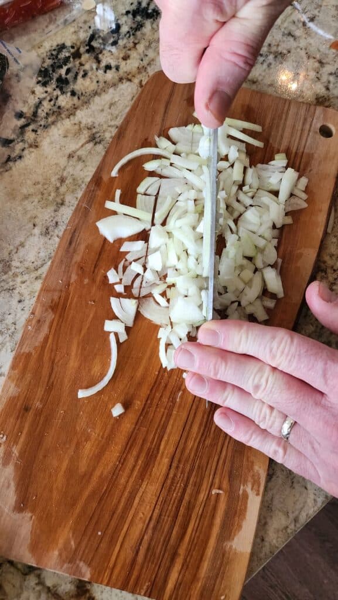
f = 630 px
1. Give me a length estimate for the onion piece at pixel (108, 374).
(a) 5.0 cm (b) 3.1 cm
a
